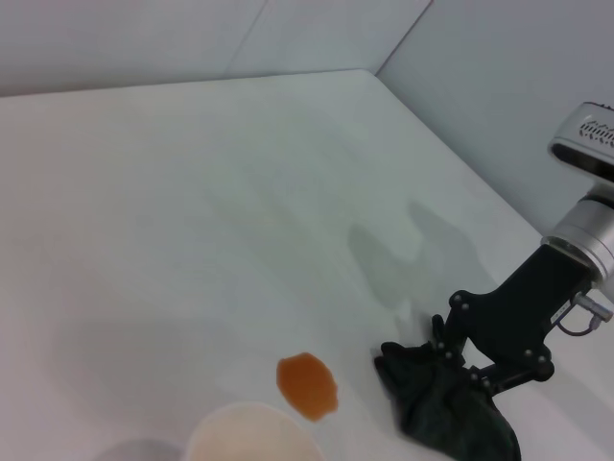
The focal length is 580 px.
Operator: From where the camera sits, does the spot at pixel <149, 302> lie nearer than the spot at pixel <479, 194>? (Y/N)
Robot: Y.
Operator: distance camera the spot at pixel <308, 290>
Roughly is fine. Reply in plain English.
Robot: The camera is separated from the spot at pixel <308, 290> by 19 inches.
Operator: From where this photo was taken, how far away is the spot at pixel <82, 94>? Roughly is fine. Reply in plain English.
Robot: Measured from the camera, the spot at pixel <82, 94> is 19 inches away.
